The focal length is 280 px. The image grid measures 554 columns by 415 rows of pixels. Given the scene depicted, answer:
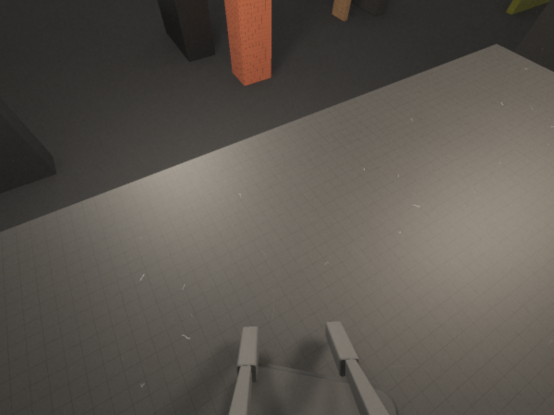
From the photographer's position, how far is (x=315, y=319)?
0.537 ft

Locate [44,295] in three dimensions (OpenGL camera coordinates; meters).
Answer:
(-0.140, -0.053, -0.167)

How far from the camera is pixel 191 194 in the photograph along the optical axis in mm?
213

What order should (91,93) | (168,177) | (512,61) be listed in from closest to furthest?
1. (168,177)
2. (512,61)
3. (91,93)

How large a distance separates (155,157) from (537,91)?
123.1 cm

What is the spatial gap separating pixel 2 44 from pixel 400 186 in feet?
8.397

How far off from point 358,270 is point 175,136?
4.247 feet

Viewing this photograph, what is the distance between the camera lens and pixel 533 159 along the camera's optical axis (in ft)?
0.797

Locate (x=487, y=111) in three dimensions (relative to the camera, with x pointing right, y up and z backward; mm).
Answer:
(205, 94, -279)

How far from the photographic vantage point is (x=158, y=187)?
0.708 ft

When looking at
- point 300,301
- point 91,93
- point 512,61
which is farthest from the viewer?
point 91,93

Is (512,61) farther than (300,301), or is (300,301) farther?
(512,61)

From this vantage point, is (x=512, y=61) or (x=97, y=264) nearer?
(x=97, y=264)

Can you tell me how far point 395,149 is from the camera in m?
0.246

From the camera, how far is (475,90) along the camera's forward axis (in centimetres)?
29.8

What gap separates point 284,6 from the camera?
213.3 cm

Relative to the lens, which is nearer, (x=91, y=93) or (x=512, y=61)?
(x=512, y=61)

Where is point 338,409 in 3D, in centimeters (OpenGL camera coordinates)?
(2.9, -9.6, -13.3)

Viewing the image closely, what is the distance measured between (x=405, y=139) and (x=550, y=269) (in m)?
0.137

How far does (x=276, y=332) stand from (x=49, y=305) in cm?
13.5

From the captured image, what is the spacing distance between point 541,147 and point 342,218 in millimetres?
201

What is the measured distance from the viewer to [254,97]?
4.880ft

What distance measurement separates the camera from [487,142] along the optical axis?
0.254 metres
